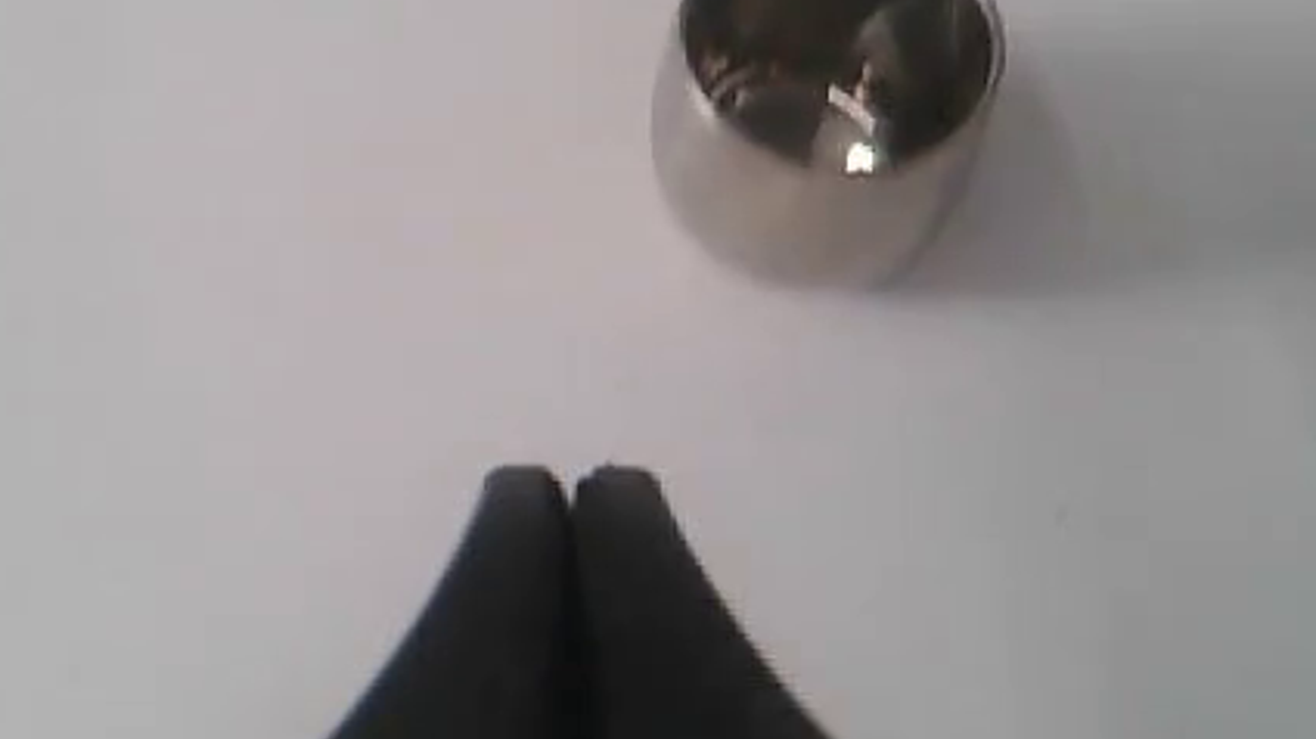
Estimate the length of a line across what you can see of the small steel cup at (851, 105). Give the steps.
True size ≈ 6.9 cm
Endpoints: (667, 47), (978, 145)
Size in pixels = sqrt((978 - 667)^2 + (145 - 47)^2) = 326 px
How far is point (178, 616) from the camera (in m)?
0.35
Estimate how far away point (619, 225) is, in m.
0.39
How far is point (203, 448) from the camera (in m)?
0.37
